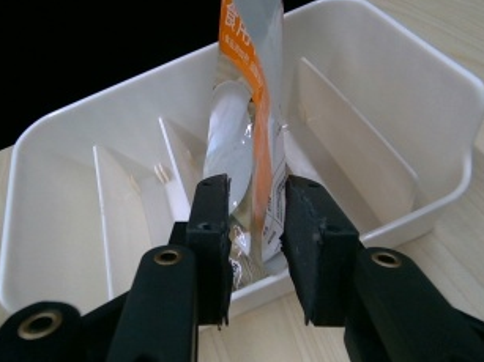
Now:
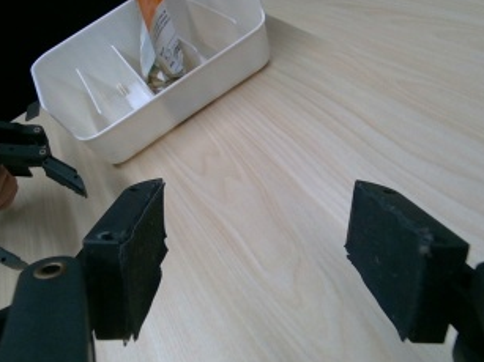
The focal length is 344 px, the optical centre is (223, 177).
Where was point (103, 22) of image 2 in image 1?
[152, 79]
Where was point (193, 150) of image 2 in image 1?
out of view
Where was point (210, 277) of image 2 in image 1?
out of view
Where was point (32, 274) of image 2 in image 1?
on the gripper
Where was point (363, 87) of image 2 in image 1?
out of view
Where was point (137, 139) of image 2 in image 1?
hidden
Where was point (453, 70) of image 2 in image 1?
out of view
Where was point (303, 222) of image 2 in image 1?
out of view
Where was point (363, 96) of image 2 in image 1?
out of view
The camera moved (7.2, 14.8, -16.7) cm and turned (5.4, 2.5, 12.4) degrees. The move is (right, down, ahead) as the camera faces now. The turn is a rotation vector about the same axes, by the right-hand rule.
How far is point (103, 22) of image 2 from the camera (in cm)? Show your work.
Same point in image 1: (152, 79)
Lens distortion: small
Without the rotation = (152, 79) rotated by (-5.4, -2.5, -12.4) degrees = (122, 131)
Parallax in y = 131 - 22 = 109 px
Pixels from centre = 131 - 177 = -46 px
Depth = (focal length · move down - pixels from centre · move ahead) / parallax = (344 · 14.8 - (-46) · (-16.7)) / 109 = (5091.2 - 768.2) / 109 = 4323 / 109 = 39.7 cm
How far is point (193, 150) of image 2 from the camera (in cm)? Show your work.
Same point in image 1: out of view, so can't triangulate
Depth by eye ≈ 33.6 cm
